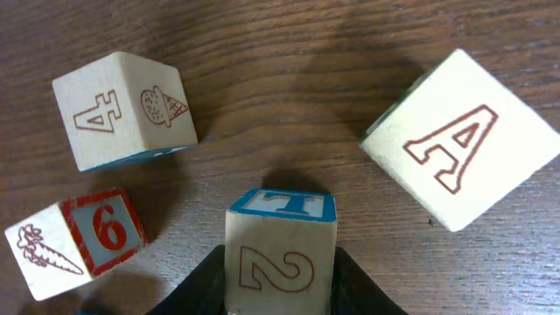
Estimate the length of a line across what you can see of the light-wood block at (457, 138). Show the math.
Actual size ≈ 3.0 cm
Edge pixels: (409, 90), (509, 190)
Apparent size = √((509 - 409)² + (190 - 90)²) = 141 px
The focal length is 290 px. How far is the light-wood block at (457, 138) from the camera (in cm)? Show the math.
Depth = focal length · actual size / apparent size = 290 · 3.0 / 141 = 6.2 cm
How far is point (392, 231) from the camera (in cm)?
9.8
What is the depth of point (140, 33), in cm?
11.5
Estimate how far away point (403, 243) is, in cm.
9.7
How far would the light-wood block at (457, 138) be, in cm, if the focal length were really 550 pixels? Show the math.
Depth = focal length · actual size / apparent size = 550 · 3.0 / 141 = 11.7 cm
